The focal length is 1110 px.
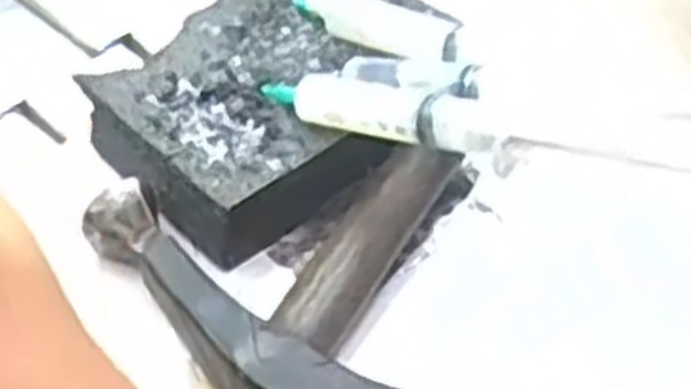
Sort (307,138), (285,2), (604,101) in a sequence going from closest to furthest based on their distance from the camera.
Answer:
1. (307,138)
2. (285,2)
3. (604,101)

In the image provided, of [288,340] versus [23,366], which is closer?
[23,366]

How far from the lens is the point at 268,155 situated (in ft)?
1.244

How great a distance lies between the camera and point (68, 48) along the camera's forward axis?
1.723 feet

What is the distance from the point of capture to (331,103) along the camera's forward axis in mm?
378

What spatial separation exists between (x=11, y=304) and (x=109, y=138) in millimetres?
259

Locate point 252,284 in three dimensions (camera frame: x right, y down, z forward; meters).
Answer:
(-0.032, 0.031, 0.386)

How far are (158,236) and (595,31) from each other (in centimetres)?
24.1

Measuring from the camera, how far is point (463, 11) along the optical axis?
1.773 ft

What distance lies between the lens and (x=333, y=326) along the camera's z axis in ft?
1.167

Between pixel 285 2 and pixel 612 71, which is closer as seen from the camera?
pixel 285 2

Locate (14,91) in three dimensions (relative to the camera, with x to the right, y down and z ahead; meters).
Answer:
(-0.152, -0.048, 0.503)

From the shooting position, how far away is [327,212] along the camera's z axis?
15.87 inches

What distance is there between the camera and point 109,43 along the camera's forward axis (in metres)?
0.529

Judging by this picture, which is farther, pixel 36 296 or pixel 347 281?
pixel 347 281

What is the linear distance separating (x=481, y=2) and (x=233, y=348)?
262mm

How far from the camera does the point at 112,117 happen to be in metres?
0.384

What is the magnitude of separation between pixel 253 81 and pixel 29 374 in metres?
0.271

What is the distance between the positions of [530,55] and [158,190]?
208mm

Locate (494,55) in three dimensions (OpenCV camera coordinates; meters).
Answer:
(0.068, -0.064, 0.521)

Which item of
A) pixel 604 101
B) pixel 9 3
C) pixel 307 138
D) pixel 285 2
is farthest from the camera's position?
pixel 9 3

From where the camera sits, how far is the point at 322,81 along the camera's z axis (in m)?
0.382

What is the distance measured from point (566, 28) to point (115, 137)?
22.7 centimetres
